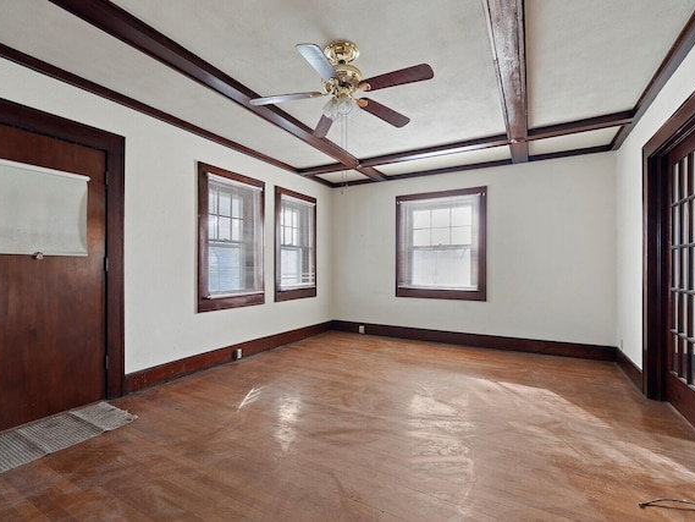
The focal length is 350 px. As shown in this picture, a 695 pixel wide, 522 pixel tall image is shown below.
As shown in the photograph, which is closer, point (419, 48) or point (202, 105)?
point (419, 48)

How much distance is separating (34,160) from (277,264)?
3048 millimetres

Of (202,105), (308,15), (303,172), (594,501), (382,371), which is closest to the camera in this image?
(594,501)

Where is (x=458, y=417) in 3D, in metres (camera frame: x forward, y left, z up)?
(2.90, -0.90, -1.28)

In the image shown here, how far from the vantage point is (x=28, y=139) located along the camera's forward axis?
2670 mm

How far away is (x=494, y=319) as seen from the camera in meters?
5.27

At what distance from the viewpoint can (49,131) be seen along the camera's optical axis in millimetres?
2777

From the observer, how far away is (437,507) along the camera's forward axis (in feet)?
5.98

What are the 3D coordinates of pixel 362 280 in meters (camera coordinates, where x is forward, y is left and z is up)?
(6.35, -0.26, -0.35)

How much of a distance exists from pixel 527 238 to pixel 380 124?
276 cm

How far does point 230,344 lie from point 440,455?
3.00 metres

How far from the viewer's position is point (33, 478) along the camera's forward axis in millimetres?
2016

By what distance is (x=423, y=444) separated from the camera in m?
2.46

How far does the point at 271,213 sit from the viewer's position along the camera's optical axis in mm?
5210

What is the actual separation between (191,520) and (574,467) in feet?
7.24

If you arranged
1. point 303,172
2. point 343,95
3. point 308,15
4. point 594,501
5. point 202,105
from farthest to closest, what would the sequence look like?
point 303,172 > point 202,105 > point 343,95 > point 308,15 > point 594,501

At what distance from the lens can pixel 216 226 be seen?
435 cm

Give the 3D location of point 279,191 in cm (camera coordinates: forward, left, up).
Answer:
(535, 104, 106)

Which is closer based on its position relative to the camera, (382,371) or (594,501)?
(594,501)

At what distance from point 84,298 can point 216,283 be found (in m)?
1.50

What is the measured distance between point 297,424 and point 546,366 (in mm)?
3255

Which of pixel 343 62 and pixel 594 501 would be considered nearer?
pixel 594 501

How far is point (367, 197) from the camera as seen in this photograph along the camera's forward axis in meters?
6.32
